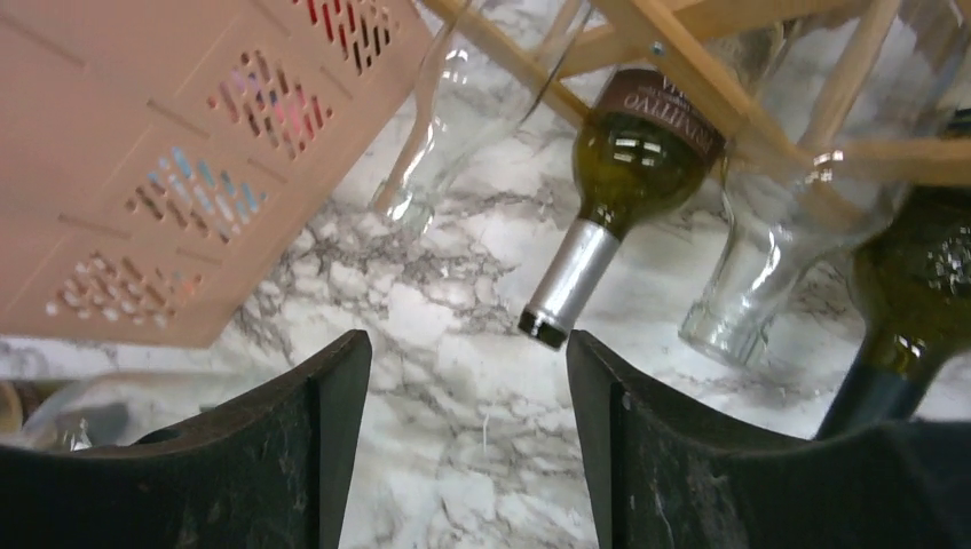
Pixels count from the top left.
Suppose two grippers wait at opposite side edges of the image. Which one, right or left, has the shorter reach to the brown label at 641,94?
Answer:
right
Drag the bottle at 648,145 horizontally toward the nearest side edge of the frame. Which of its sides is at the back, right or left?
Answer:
left
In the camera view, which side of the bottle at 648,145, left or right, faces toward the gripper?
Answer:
left
